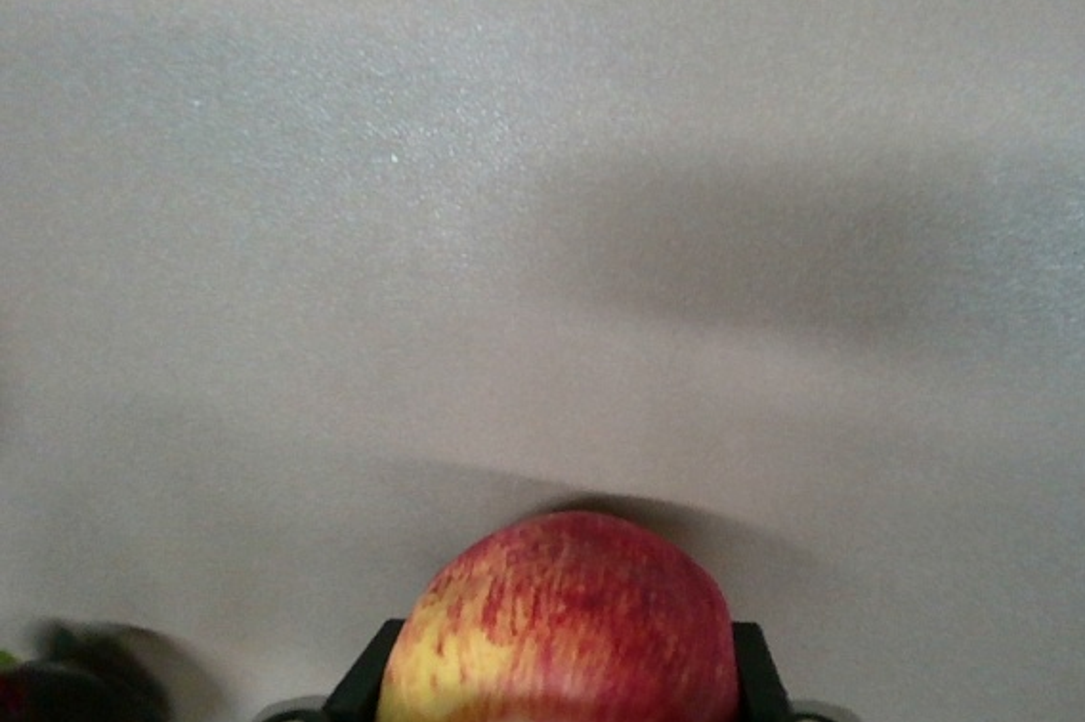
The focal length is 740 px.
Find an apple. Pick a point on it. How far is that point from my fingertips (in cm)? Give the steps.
Where the fingertips would meet: at (570, 679), depth ≈ 16.4 cm
Apple: at (558, 705), depth ≈ 11.2 cm
Ahead = object depth − fingertip depth = 11.2 − 16.4 = -5.2 cm
Right of the fingertips ≈ 0.1 cm
Down from the fingertips ≈ -1.6 cm
Distance = √(ahead² + right² + down²) = √((-5.2)² + 0.1² + (-1.6)²) = 5.4 cm
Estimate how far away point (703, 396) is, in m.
0.156
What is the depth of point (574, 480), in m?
0.164
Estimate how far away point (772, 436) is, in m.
0.157
